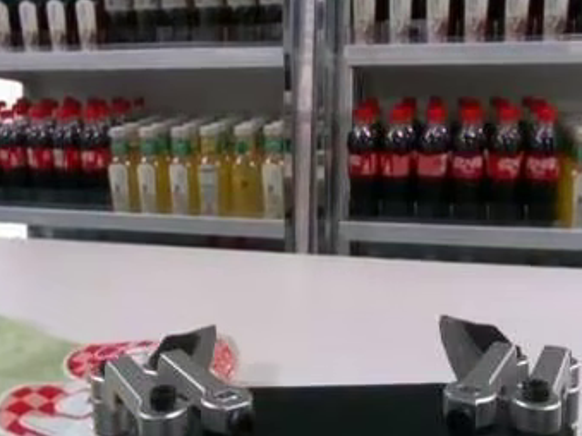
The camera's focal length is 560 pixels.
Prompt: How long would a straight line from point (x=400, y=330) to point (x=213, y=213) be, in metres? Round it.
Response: 0.79 m

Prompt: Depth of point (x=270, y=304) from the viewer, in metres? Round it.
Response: 0.56 m

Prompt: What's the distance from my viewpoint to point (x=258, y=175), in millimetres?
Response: 1208 mm

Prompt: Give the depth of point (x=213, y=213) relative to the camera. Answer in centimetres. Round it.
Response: 124 cm

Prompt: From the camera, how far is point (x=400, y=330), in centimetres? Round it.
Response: 50 cm

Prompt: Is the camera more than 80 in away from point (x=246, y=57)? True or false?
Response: false

